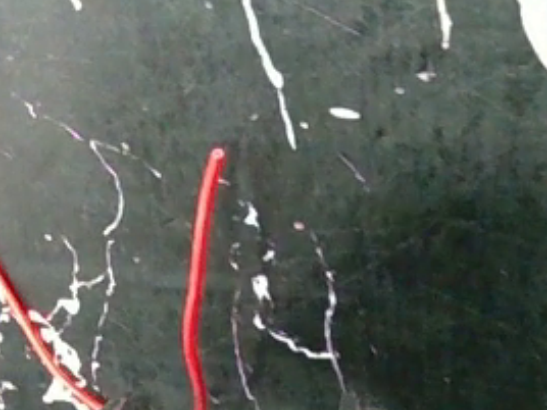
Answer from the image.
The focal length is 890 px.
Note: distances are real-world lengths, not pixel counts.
the point at (x=207, y=176) distance from the point at (x=109, y=390) - 2 inches.
the point at (x=262, y=115) range from camera - 6 inches.
distant one of the point at (x=190, y=123), the point at (x=466, y=52) - The point at (x=190, y=123).
the point at (x=109, y=390) range from camera - 7 inches.
